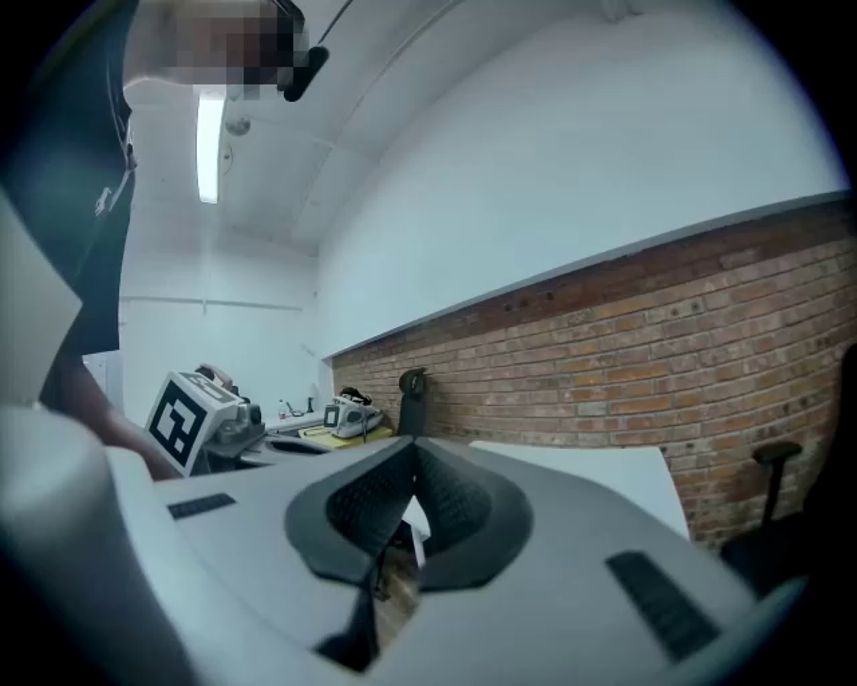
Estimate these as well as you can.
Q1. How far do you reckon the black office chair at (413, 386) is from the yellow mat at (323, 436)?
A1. 76 cm

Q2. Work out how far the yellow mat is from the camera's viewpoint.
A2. 121 cm

